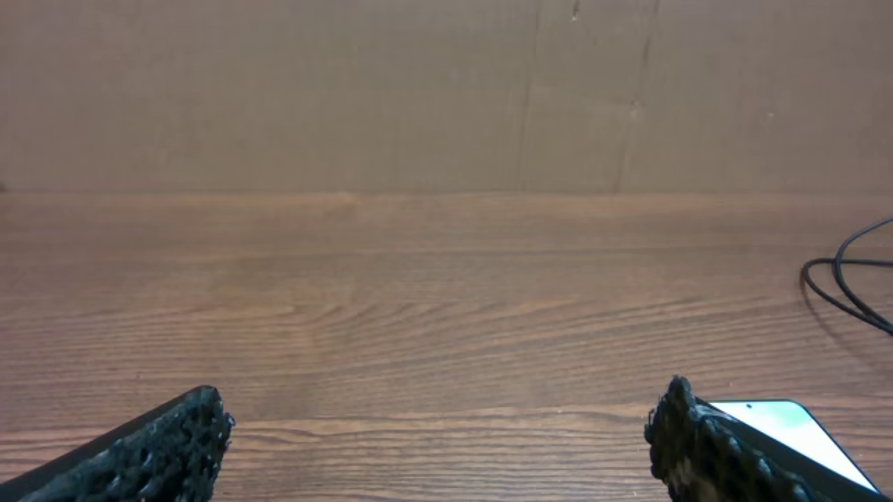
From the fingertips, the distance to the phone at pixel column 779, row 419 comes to 0.305 m.
